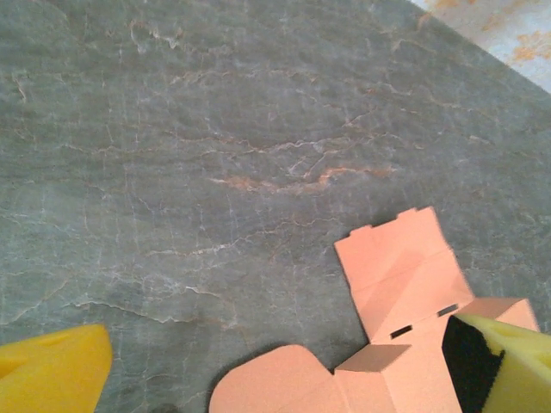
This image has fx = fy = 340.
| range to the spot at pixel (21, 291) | 18.8 cm |
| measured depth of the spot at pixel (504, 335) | 7.6 cm |
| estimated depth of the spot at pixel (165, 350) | 20.9 cm |
